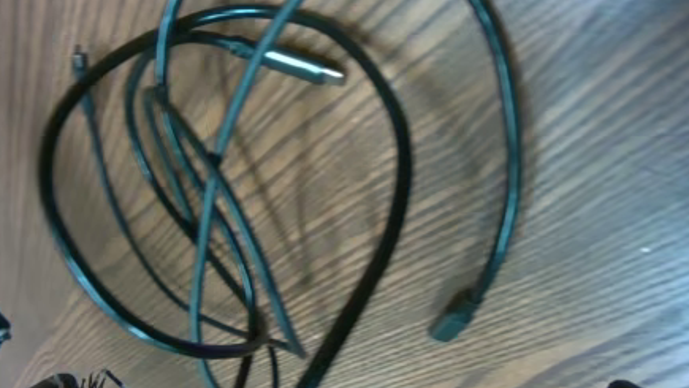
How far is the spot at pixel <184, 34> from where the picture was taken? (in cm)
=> 19.3
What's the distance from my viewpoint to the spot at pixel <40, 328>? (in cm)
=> 45.6
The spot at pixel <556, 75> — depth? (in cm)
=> 15.0
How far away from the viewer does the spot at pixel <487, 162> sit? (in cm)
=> 17.2
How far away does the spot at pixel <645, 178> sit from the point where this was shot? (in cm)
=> 14.8
